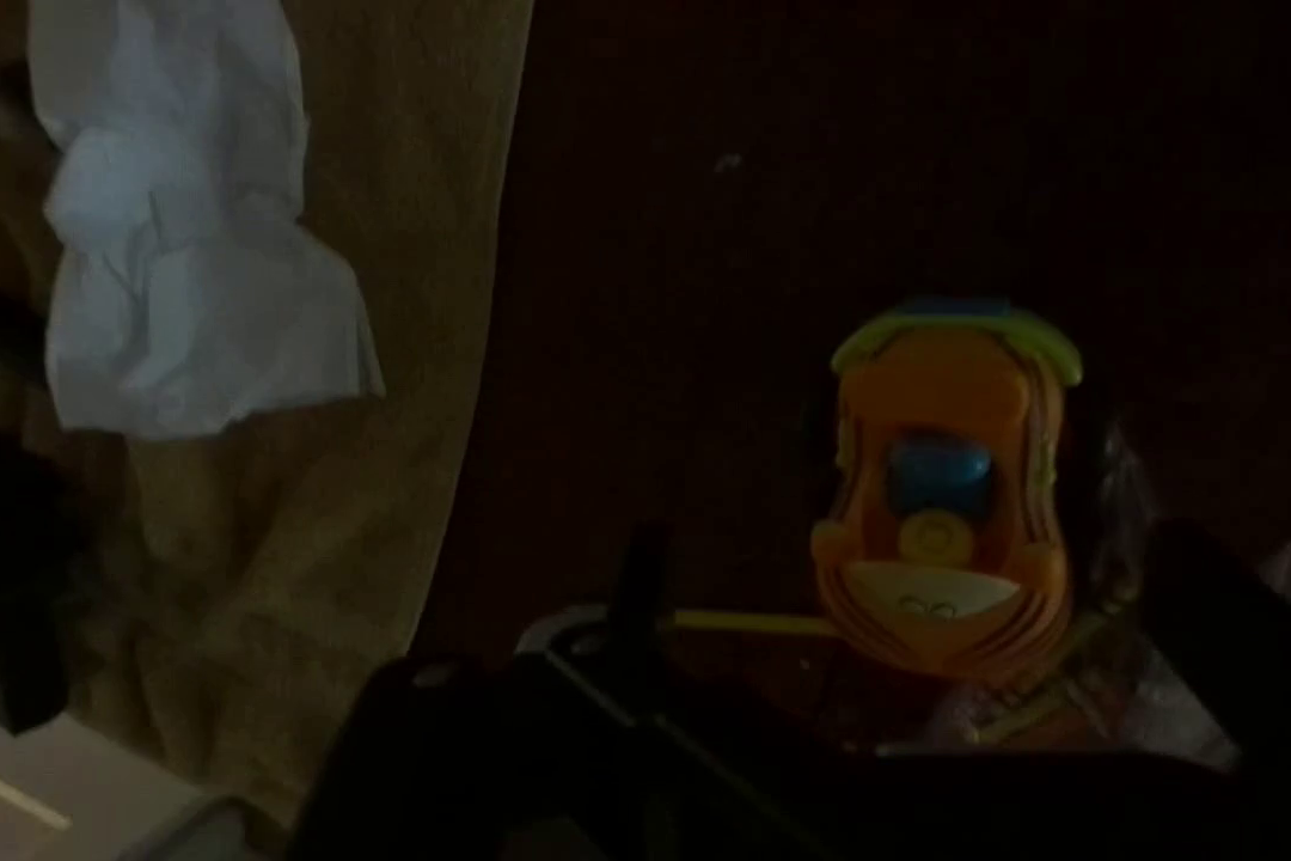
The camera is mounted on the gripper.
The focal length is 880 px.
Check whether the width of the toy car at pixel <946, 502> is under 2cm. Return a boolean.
False
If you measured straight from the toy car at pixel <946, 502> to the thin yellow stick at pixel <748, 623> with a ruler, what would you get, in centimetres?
11.9cm.
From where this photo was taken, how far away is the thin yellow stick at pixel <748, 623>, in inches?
13.0in.
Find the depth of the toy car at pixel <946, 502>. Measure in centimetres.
23.8cm.
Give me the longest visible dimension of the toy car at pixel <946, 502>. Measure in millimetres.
106mm.
